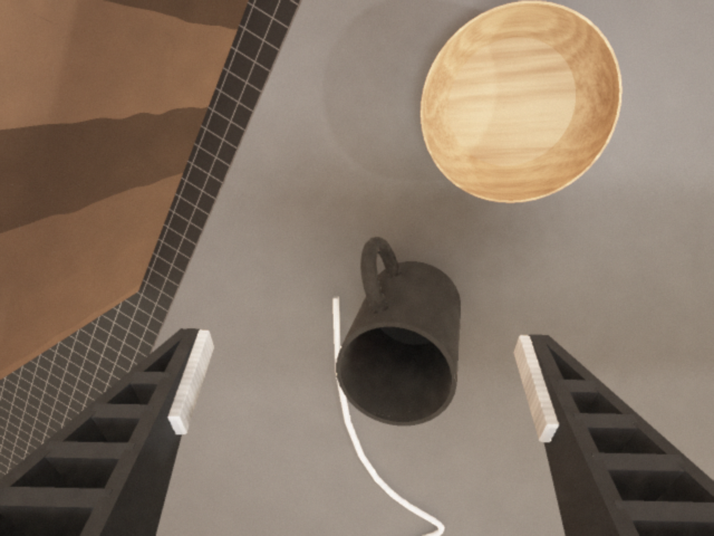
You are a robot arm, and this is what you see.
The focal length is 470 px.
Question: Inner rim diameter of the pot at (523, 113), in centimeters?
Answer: 10 cm.

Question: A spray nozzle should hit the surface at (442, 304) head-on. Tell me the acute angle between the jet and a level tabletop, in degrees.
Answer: 0°.

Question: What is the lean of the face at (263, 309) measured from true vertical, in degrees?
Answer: 90°.

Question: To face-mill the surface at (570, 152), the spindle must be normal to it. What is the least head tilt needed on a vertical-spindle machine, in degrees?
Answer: 69°.

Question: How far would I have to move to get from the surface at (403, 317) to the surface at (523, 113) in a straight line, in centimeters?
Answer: 15 cm.

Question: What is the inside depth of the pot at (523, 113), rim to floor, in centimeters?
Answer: 5 cm.

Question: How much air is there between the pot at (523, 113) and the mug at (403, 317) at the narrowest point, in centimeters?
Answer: 6 cm.

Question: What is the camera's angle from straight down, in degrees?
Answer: 25°.

